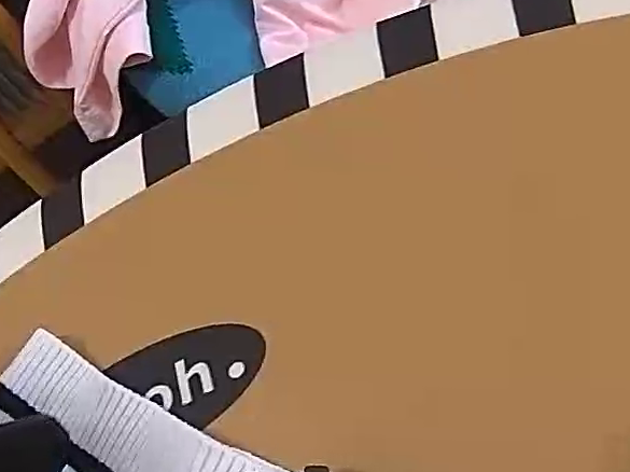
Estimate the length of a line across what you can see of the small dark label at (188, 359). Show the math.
Real span ~ 2.4 cm
Opposite edges: (162, 405), (209, 325)
Span in the image = sqrt((209 - 162)**2 + (405 - 325)**2) = 93 px
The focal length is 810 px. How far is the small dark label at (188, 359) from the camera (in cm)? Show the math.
Depth = focal length * real span / span in the image = 810 * 2.4 / 93 = 20.9 cm
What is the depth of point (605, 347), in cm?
15.5
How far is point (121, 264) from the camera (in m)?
0.243
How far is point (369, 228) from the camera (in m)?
0.203
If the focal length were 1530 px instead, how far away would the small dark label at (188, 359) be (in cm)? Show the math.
Depth = focal length * real span / span in the image = 1530 * 2.4 / 93 = 39.5 cm
